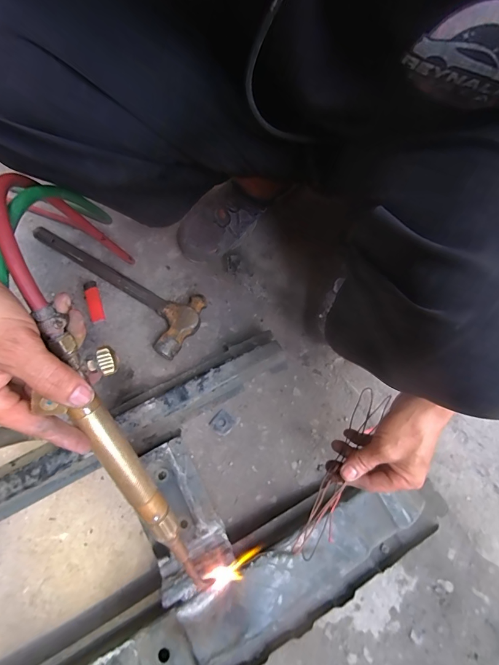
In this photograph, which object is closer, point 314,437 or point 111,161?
point 111,161

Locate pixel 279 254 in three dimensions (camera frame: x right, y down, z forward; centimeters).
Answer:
(5.4, -13.8, 61.7)

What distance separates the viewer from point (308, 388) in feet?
1.887

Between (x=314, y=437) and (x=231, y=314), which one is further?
(x=231, y=314)

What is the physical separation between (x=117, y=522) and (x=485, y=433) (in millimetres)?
565

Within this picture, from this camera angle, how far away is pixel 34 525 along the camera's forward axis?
534 millimetres

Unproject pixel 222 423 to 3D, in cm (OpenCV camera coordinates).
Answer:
(-4.3, 14.8, 56.3)

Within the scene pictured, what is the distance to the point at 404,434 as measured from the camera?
0.353 m

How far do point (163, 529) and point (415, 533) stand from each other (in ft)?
1.194

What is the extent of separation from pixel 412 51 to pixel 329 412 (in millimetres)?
468

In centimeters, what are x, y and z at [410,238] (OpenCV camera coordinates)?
(8.4, -4.9, 18.1)

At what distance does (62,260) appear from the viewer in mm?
645

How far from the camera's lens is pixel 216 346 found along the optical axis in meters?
0.600

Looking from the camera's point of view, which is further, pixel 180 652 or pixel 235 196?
pixel 235 196

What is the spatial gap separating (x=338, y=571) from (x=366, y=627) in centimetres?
14.4

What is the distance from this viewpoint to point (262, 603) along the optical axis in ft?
1.350

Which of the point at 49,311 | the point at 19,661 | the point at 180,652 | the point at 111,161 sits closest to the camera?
the point at 49,311

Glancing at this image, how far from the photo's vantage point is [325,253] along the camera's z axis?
58.3 centimetres

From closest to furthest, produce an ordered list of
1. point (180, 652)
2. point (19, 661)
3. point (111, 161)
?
point (111, 161) < point (180, 652) < point (19, 661)

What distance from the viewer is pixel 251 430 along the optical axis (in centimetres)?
55.8

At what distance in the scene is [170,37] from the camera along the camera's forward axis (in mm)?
283

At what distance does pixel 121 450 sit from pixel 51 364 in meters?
0.109

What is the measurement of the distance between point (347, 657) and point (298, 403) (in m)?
0.347
